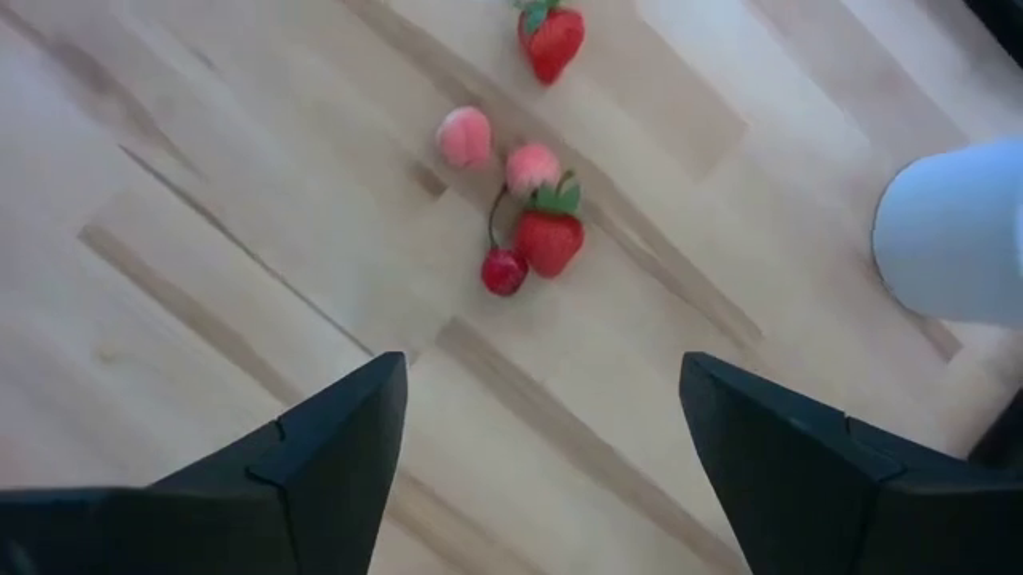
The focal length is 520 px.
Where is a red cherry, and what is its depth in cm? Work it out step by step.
Pixel: (505, 269)
Opposite edges: (493, 293), (513, 251)
Apparent size = sqrt((513 - 493)^2 + (293 - 251)^2) = 47 px
Physical size: about 2.2 cm
Distance from the camera = focal length * physical size / apparent size = 520 * 2.2 / 47 = 24.3 cm
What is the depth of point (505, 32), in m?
0.256
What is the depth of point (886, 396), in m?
0.290
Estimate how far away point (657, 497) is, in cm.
27.4
